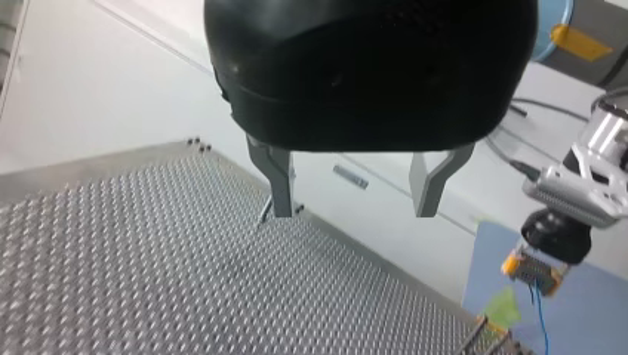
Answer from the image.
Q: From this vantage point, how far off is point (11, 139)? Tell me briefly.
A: Relative to the camera, point (11, 139) sits at a depth of 1.80 m.
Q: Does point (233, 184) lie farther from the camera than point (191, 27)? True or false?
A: false
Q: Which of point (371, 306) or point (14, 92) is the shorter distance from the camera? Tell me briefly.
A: For point (371, 306) versus point (14, 92), closer to the camera is point (371, 306).
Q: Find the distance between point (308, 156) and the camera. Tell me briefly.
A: The distance from the camera to point (308, 156) is 1.41 m.
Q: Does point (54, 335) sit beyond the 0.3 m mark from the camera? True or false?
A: true
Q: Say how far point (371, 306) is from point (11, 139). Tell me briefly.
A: Point (11, 139) lies at a distance from point (371, 306) of about 1.74 m.
